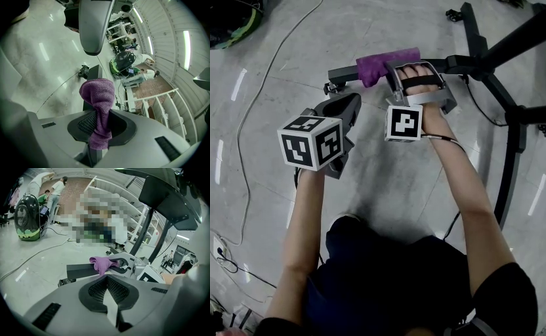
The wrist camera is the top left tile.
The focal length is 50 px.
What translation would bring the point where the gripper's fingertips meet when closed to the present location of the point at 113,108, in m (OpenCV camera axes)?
(0.108, 0.218, 0.408)

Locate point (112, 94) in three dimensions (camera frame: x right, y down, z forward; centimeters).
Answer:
(1.7, 2.2, 10.3)

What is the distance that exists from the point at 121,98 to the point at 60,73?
128.4cm

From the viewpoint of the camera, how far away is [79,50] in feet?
0.831

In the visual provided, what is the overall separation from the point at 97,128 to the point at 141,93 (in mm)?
2689

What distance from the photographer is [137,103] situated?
1799 millimetres

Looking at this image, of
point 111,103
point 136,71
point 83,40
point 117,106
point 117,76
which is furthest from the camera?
point 136,71

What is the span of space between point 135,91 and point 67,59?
284.0 cm

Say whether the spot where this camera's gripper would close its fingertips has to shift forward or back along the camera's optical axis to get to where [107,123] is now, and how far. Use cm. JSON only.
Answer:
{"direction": "back", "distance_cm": 2.4}

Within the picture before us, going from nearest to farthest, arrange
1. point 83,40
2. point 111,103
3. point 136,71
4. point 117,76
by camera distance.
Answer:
point 83,40, point 111,103, point 117,76, point 136,71

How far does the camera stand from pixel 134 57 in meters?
0.561

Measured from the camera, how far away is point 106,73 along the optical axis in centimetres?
56.5

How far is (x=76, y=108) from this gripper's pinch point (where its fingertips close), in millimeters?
136

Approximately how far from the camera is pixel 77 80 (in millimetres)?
215

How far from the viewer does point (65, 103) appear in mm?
145

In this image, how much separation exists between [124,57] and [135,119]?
71.8cm

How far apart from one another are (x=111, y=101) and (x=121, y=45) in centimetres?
250.6

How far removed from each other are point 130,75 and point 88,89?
842 mm

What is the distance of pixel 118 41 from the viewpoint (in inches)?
70.62

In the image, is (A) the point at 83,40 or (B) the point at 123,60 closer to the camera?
(A) the point at 83,40

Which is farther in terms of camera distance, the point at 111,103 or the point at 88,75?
the point at 88,75

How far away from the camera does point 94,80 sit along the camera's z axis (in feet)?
0.341

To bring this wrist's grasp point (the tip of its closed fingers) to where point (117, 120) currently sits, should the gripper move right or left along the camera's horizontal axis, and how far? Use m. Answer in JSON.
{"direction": "right", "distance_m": 0.029}

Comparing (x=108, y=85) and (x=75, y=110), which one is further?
(x=75, y=110)

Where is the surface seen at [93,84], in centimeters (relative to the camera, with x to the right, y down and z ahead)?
(-2.1, 0.1, 9.9)

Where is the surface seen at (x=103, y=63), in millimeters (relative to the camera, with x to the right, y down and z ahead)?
(-6, -247, 566)

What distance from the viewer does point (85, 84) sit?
100 mm
